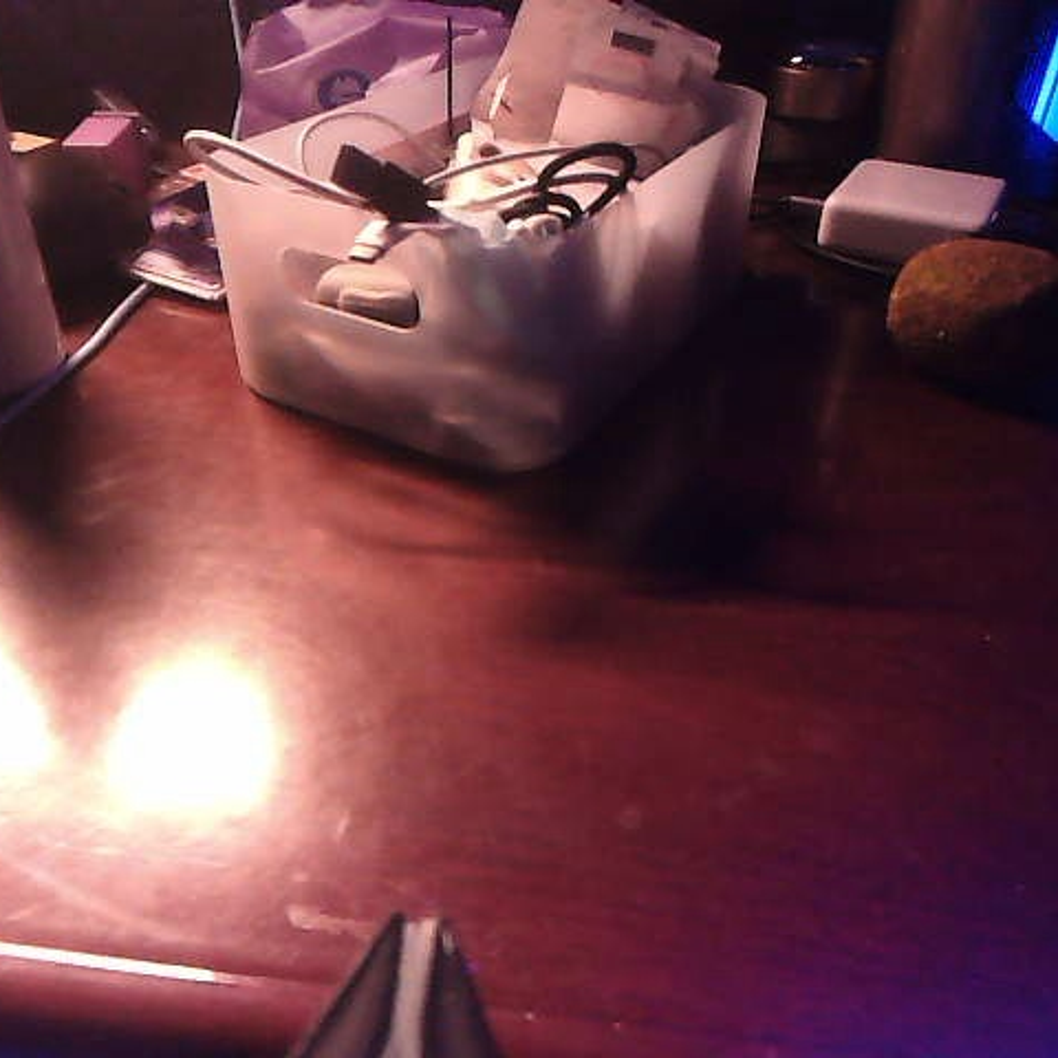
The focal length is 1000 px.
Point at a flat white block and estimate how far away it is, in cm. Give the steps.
Location: (913, 210)
Endpoints: (822, 205), (983, 229)
Size in pixels = √((983 - 822)² + (229 - 205)²) = 163 px
True size ≈ 7.6 cm
Distance from the camera = focal length × true size / size in pixels = 1000 × 7.6 / 163 = 46.6 cm
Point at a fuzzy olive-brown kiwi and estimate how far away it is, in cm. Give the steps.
Location: (981, 309)
Endpoints: (986, 239), (986, 389)
Size in pixels = 389 - 239 = 150 px
True size ≈ 5.8 cm
Distance from the camera = focal length × true size / size in pixels = 1000 × 5.8 / 150 = 38.7 cm
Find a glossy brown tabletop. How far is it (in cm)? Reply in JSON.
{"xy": [673, 730], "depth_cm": 26.1}
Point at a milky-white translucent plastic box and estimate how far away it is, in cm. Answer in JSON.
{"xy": [519, 331], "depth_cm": 32.4}
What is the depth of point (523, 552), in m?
0.32
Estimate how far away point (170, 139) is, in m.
0.67
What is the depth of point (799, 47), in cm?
59.4
